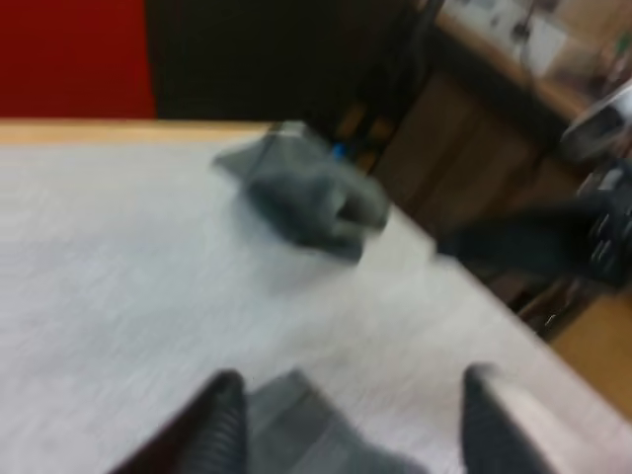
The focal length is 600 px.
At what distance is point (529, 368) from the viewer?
1.918ft

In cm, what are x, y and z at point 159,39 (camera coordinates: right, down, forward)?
(-26.2, -31.7, 92.7)

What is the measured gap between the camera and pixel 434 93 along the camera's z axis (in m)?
1.507

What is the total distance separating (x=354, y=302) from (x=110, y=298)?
21.3cm

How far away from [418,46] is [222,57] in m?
0.570

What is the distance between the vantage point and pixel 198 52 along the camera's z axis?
3.285 feet

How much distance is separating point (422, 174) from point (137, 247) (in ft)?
3.871

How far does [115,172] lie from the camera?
1.742ft

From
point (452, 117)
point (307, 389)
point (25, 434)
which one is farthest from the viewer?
point (452, 117)

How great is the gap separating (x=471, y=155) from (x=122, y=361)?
3.970 feet

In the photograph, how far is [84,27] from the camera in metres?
0.798

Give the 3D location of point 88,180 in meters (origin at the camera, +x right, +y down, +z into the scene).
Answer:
(-0.203, -0.056, 0.507)

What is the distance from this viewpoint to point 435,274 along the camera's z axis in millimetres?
648

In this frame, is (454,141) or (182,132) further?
(454,141)

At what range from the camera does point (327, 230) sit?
579mm

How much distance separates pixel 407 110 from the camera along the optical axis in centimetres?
157.9

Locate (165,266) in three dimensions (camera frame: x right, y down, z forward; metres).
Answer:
(-0.129, 0.015, 0.468)

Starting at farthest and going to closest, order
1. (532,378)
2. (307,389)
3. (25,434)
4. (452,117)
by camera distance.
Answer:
(452,117), (532,378), (307,389), (25,434)

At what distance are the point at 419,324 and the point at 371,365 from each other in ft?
0.304

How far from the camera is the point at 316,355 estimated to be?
46.7 cm

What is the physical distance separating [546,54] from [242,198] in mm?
923
